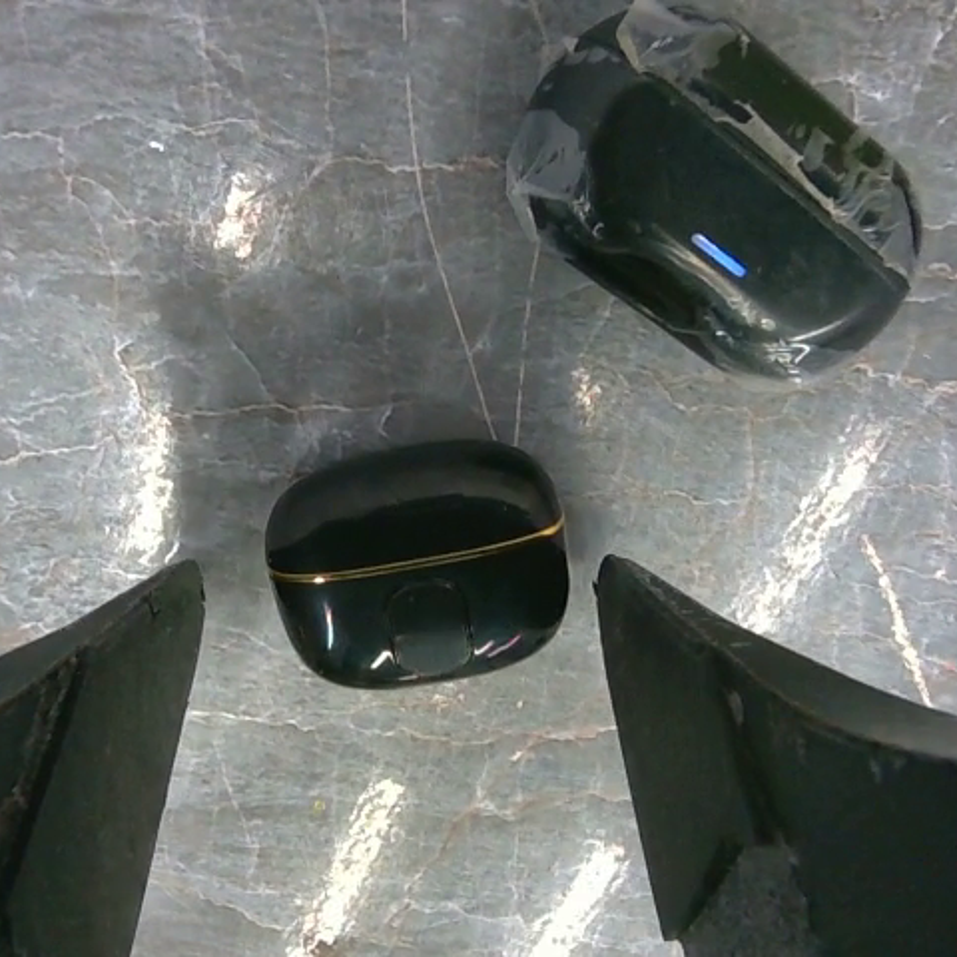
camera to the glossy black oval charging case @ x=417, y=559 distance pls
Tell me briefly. The camera is 13.1 centimeters from the glossy black oval charging case @ x=417, y=559.
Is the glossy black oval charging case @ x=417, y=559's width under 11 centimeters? yes
